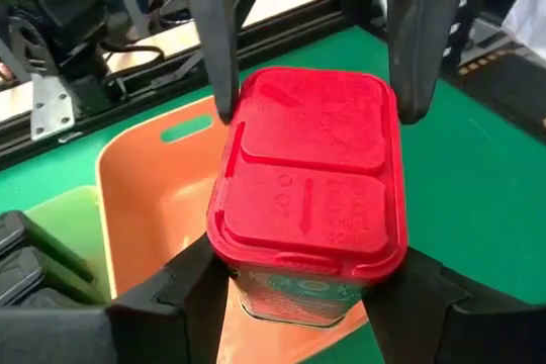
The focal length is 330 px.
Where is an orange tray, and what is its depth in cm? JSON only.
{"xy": [157, 173], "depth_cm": 28.9}
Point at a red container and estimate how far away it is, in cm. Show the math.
Pixel: (307, 231)
Edge pixels: (213, 191), (404, 204)
Size in the image = √((404 - 213)² + (204 - 191)²) = 191 px
True size ≈ 4.6 cm
Depth = focal length · true size / size in the image = 330 · 4.6 / 191 = 7.9 cm
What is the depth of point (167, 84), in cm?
40.3
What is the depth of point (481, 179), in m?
0.282
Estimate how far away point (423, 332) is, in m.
0.065
